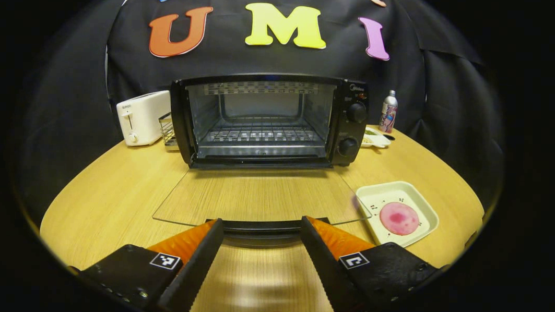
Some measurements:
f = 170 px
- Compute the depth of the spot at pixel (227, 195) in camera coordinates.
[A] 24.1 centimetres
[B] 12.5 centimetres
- A
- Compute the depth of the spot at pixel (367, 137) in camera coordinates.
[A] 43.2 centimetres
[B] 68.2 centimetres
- A
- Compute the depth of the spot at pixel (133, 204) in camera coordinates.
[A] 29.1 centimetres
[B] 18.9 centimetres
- B
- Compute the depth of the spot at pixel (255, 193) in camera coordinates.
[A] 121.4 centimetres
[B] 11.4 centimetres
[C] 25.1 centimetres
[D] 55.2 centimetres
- C
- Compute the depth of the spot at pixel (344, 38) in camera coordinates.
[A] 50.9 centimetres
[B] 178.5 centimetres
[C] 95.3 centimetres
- A
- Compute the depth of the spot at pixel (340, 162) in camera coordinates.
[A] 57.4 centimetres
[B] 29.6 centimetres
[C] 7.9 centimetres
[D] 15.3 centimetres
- B
